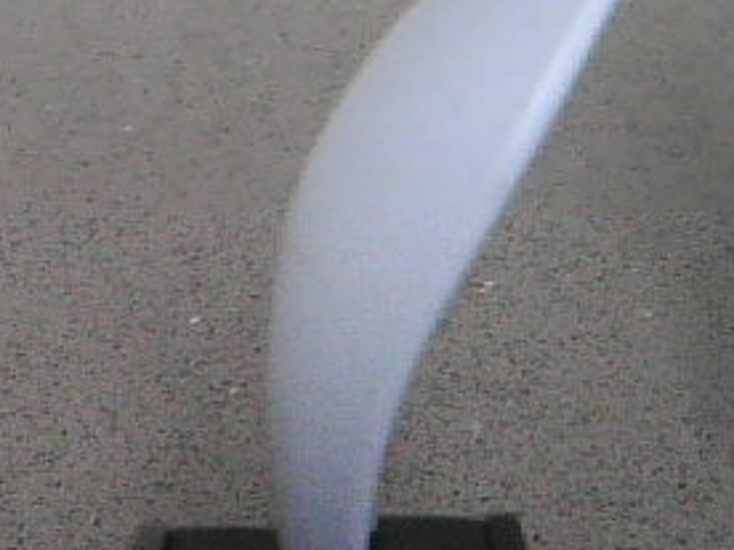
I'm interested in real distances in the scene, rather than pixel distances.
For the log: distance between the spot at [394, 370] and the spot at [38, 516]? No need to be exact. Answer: It comes to 0.34 meters.
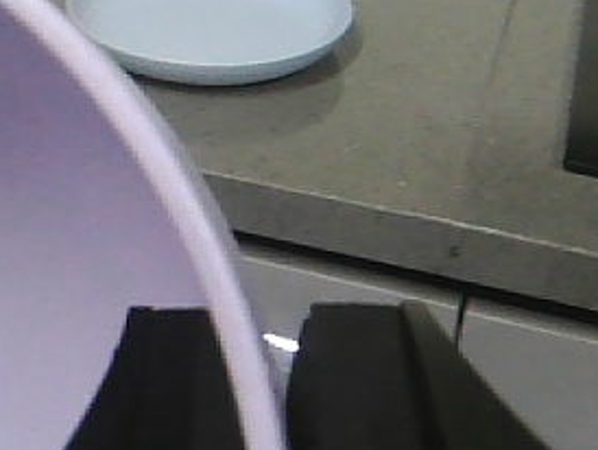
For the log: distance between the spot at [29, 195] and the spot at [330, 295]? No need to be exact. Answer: It comes to 0.57 meters.
